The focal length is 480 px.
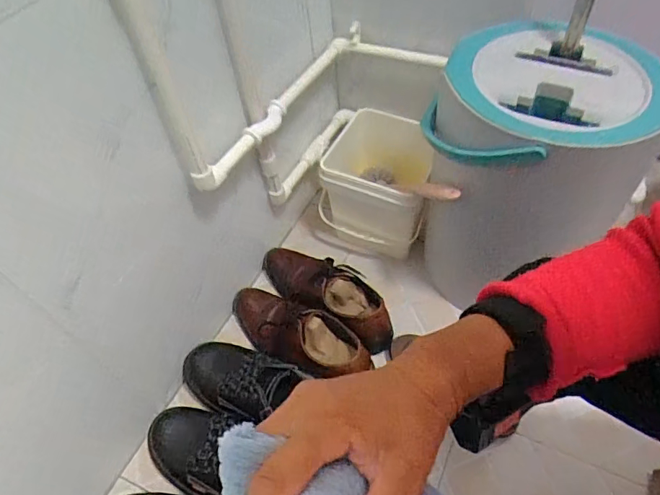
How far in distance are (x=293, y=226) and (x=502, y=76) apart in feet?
1.852

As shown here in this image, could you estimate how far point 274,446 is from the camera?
22.9 cm

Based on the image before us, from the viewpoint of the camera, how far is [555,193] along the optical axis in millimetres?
616

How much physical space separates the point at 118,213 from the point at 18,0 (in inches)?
11.40

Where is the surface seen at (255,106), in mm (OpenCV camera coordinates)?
(-109, -209, 727)

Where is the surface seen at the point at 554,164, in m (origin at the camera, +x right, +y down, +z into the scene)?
(0.272, -0.101, 0.571)

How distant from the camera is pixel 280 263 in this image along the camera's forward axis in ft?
3.053

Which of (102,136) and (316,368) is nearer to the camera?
(102,136)

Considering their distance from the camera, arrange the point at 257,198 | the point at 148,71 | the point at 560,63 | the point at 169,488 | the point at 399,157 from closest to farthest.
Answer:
the point at 148,71
the point at 560,63
the point at 169,488
the point at 257,198
the point at 399,157

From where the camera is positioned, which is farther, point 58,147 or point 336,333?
point 336,333

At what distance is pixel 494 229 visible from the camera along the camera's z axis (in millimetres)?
689

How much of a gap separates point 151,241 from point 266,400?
1.000 ft

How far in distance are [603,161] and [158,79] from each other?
1.783 feet

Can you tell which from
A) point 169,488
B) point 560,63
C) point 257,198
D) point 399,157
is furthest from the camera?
point 399,157

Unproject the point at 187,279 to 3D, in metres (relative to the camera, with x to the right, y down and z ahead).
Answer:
(-0.240, 0.054, 0.835)

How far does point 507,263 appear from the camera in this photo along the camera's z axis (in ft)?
2.420

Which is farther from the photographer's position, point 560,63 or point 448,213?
point 448,213

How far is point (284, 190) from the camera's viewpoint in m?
0.877

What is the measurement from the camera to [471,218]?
0.702 metres

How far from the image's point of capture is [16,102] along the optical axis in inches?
24.16

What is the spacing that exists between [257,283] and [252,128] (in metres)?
0.307

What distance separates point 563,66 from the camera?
0.636m

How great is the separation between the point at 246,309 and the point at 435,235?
362mm
